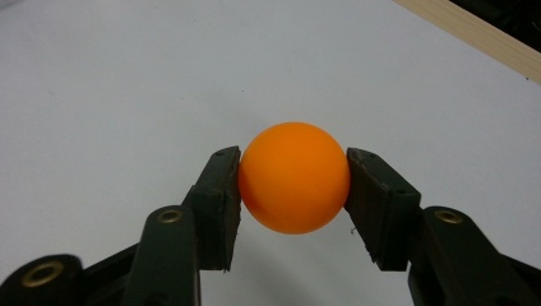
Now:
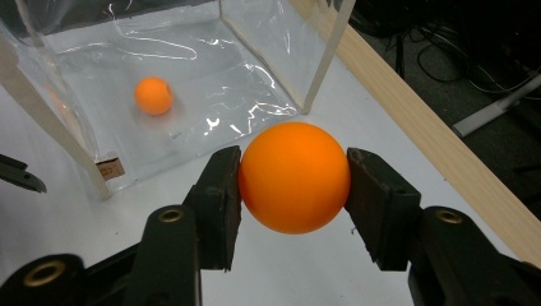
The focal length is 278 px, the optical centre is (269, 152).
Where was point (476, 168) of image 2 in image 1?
out of view
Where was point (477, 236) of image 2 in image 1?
on the gripper
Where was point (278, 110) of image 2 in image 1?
out of view
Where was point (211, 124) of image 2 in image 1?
out of view
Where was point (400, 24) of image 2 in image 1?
out of view
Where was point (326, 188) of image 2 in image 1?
moved
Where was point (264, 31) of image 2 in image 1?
out of view
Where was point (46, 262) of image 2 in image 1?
on the gripper
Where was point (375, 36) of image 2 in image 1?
out of view
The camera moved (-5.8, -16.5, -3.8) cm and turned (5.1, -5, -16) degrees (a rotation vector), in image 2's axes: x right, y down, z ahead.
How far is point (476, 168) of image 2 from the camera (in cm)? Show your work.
Same point in image 1: out of view, so can't triangulate
Depth ≈ 38.9 cm
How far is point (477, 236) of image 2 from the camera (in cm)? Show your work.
Same point in image 1: it moves with the camera, so can't triangulate
Depth ≈ 6.0 cm
